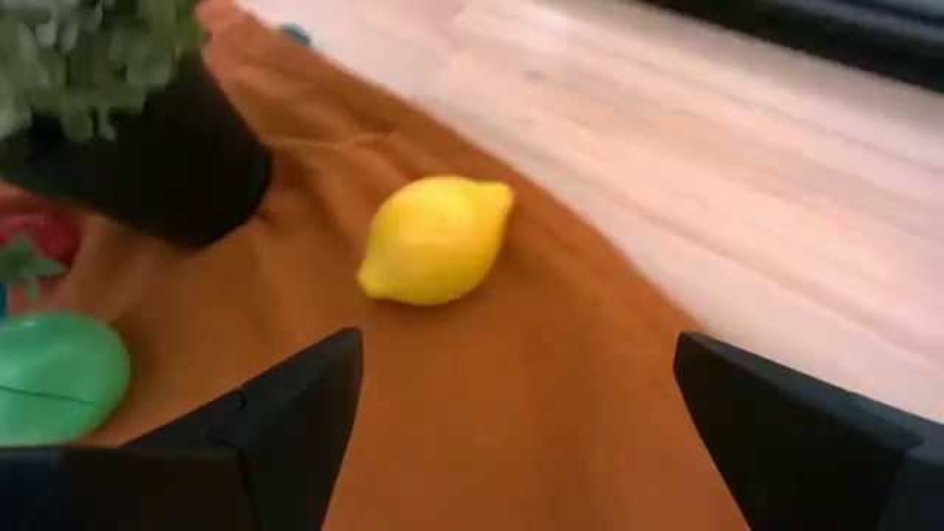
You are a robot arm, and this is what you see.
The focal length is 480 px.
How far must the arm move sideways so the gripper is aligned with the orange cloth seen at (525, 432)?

Probably 0.3 inches right.

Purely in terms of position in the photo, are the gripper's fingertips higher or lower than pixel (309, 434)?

In the photo, the gripper's fingertips appear higher than pixel (309, 434).

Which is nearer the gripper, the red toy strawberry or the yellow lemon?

It's the yellow lemon that's closer.

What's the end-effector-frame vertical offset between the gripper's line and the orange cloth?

Should be 1.8 inches down.

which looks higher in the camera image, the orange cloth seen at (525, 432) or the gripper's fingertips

In the camera image, the gripper's fingertips appear higher than the orange cloth seen at (525, 432).

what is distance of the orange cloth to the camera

That's 6.0 inches.

